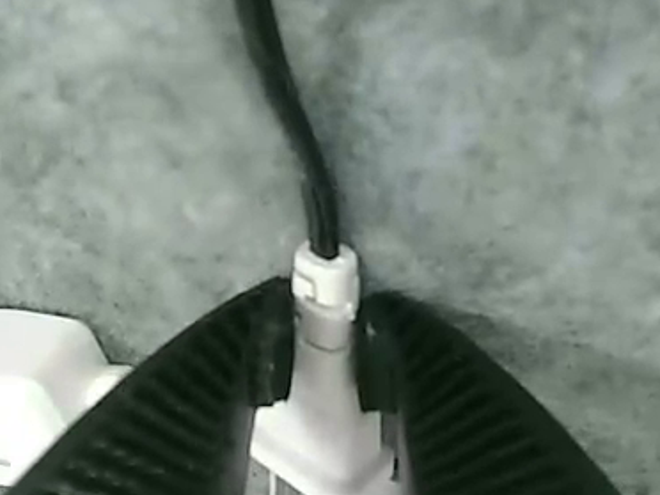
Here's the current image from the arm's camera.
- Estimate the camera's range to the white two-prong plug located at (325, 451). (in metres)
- 0.122 m
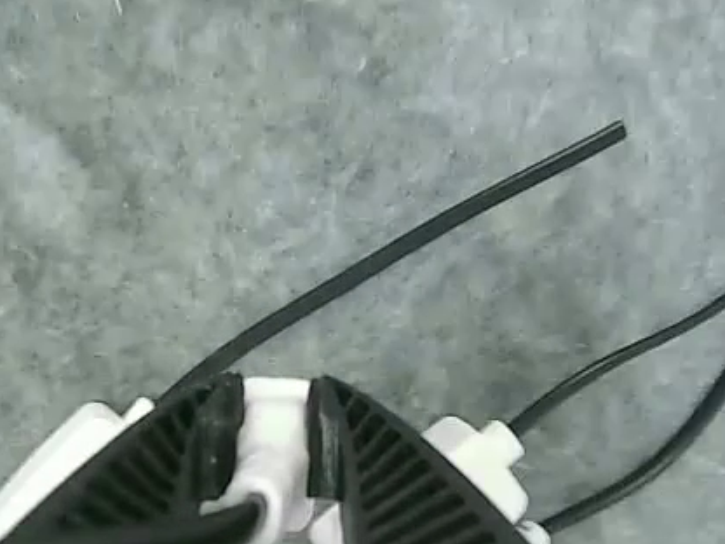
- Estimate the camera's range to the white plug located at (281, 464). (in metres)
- 0.117 m
